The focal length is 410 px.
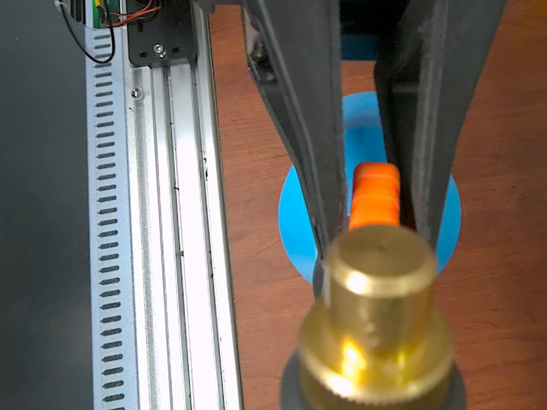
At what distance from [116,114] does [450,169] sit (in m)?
0.45

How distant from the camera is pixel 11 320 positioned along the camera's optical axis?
461 millimetres

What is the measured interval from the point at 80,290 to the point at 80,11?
29.3 centimetres

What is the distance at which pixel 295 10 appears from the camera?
0.338 feet

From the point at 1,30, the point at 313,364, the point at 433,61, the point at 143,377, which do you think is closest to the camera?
the point at 313,364

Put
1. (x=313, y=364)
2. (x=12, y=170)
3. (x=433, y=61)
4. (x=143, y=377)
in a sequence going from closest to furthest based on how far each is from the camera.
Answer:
1. (x=313, y=364)
2. (x=433, y=61)
3. (x=143, y=377)
4. (x=12, y=170)

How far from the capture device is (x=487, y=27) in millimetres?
104

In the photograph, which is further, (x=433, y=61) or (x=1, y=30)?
(x=1, y=30)

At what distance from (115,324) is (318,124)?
391mm

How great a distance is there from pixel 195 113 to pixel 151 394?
267mm

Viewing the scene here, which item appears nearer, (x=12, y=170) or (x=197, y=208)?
(x=197, y=208)

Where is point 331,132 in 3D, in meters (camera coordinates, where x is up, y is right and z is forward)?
(0.017, 0.015, 0.103)

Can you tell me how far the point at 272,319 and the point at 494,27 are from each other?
1.144 feet

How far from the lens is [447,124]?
105 millimetres

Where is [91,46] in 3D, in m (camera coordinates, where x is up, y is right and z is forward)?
(0.163, -0.192, 0.518)

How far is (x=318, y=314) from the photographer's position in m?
0.06

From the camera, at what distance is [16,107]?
1.698 feet

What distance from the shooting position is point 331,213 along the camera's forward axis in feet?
0.34

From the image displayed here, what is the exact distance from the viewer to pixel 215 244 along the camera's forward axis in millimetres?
442

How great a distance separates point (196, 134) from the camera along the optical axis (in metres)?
0.47

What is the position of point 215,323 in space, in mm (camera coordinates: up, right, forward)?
(-107, -52, 424)

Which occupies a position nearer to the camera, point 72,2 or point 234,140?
point 234,140

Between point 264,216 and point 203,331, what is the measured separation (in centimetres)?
11.9
